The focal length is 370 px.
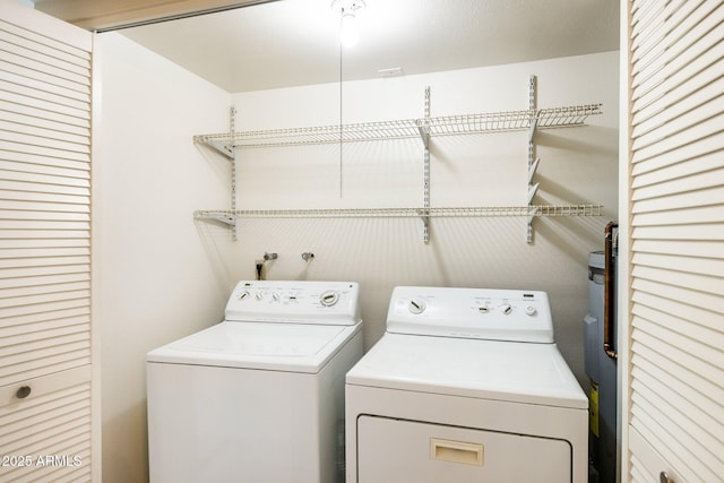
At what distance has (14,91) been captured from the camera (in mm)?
996

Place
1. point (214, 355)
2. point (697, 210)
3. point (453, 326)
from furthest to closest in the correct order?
point (453, 326) > point (214, 355) > point (697, 210)

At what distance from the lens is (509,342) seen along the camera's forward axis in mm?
1654

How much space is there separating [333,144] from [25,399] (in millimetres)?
1780

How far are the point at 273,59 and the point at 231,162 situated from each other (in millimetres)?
758

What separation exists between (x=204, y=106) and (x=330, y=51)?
87 cm

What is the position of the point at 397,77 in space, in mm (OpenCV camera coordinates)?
(208, -955, 2137)

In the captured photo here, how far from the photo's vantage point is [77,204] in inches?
45.8

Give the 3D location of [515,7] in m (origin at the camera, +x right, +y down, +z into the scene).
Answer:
(0.62, -0.94, 1.47)

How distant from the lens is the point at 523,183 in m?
1.97

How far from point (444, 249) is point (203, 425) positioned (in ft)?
4.70

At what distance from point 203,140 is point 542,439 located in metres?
2.14

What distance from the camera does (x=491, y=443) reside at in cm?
113

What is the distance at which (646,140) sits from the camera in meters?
0.82

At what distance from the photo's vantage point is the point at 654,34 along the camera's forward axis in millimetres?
787

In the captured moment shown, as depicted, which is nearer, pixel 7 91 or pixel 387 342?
pixel 7 91

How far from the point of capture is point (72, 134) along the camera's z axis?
3.76 feet

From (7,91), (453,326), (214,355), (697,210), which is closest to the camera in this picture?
(697,210)

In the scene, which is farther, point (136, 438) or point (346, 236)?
point (346, 236)

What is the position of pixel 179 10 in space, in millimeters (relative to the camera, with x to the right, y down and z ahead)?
(-553, -699, 1111)

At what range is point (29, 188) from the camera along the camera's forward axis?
3.41 ft

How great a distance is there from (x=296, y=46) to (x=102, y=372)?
1.71 m

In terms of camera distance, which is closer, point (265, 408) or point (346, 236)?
point (265, 408)
